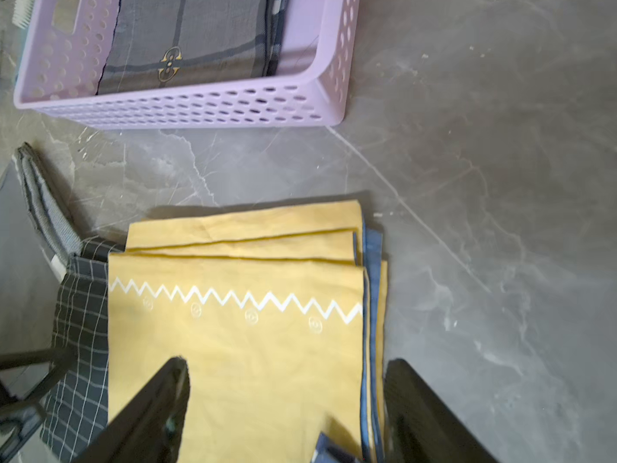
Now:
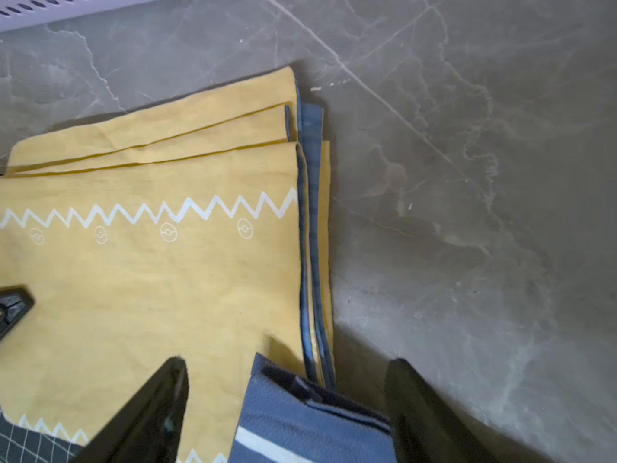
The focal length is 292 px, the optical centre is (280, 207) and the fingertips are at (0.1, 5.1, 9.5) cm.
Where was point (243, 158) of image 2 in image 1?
[317, 269]
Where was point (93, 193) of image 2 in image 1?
[193, 276]
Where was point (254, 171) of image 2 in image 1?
[327, 282]
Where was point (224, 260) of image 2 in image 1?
[296, 347]
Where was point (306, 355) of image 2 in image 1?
[363, 441]
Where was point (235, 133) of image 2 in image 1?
[311, 247]
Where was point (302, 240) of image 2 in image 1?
[364, 345]
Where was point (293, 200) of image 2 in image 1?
[358, 312]
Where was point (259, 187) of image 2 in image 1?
[330, 295]
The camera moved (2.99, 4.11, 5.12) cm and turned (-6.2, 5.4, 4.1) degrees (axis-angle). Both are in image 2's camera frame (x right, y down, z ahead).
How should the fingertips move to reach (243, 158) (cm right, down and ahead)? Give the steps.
In image 1: (317, 269)
Lens distortion: small, but non-square pixels can throw off triangulation
Depth ≈ 15.6 cm
Right of the camera ≈ -2.0 cm
Down from the camera ≈ -2.4 cm
From the fingertips = (right, down, depth) − fingertips = (-2.0, -2.4, 15.6) − (0.1, 5.1, 9.5) = (-2.1, -7.5, 6.1) cm
Would the fingertips close on that exact spot? no
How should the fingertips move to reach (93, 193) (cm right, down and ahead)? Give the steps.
In image 1: (193, 276)
Lens distortion: small
Without the rotation = (193, 276) rotated by (6.2, -5.4, -4.1) degrees = (168, 252)
Parallax in x = 168 − 93 = 75 px
Pixels from centre = 168 − 280 = -112 px
Depth = (focal length × move right − pixels from centre × move ahead) ÷ parallax = (292 × 2.99 − (-112) × 5.12) ÷ 75 = (873.08 − (-573.44)) ÷ 75 = 1446.52 ÷ 75 = 19.3 cm
Right of the camera = (x − centre x) × depth ÷ focal length = (93 − 280) × 19.3 ÷ 292 = -12.4 cm
Down from the camera = (y − centre y) × depth ÷ focal length = (193 − 207) × 19.3 ÷ 292 = -0.9 cm
From the fingertips = (right, down, depth) − fingertips = (-12.4, -0.9, 19.3) − (0.1, 5.1, 9.5) = (-12.5, -6.0, 9.8) cm
Would the fingertips close on that exact spot? no
